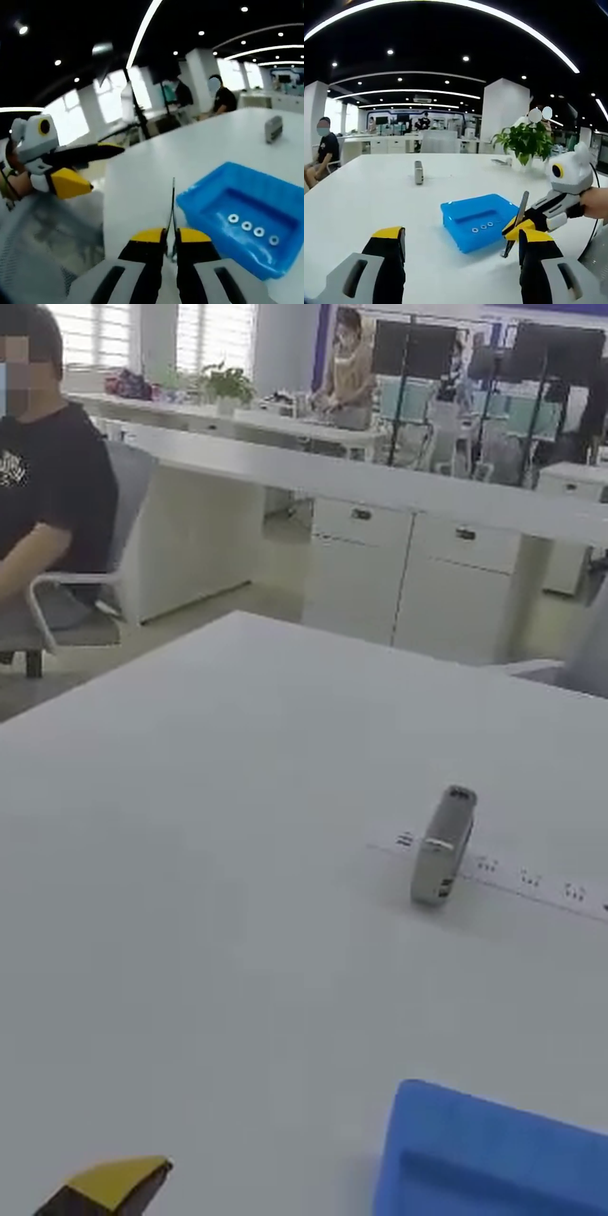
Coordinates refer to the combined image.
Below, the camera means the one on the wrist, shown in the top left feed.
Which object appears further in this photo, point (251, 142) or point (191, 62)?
point (191, 62)

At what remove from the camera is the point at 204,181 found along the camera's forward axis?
18.8 centimetres

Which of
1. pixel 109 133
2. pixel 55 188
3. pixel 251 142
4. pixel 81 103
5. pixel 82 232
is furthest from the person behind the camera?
pixel 81 103

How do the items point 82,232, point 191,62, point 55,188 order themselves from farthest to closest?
point 191,62 > point 82,232 > point 55,188

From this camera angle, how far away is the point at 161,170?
376 millimetres

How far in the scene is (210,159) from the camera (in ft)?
1.114

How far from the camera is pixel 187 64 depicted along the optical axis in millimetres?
3754

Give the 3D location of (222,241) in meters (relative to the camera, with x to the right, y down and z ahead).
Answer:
(0.073, 0.097, 0.108)

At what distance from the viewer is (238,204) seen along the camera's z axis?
0.172m

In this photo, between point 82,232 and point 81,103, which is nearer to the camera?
point 82,232

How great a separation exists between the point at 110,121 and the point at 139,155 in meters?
3.720

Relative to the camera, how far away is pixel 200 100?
3.710 m

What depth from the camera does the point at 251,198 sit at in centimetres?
16.5

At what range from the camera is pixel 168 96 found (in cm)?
167.7

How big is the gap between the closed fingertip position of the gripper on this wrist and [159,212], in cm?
11.9

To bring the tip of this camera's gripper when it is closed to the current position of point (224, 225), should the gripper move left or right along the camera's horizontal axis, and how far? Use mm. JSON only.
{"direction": "right", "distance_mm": 82}

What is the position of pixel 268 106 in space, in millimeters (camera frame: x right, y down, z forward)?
(2700, -1186, 2171)

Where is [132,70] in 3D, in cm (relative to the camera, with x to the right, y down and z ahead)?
(-68.6, -257.2, 367.5)

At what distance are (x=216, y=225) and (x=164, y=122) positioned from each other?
246.3cm

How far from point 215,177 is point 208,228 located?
0.306ft

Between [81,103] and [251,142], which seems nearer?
[251,142]

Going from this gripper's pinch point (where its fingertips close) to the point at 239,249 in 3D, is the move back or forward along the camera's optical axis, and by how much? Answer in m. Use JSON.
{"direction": "back", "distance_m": 0.037}

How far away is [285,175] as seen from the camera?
6.66 inches

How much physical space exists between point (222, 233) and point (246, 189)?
115mm

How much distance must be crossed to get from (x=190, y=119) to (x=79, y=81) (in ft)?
11.780

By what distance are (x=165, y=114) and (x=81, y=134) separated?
121.62 inches

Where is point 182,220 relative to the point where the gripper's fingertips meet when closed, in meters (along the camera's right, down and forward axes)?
(0.027, 0.042, 0.075)
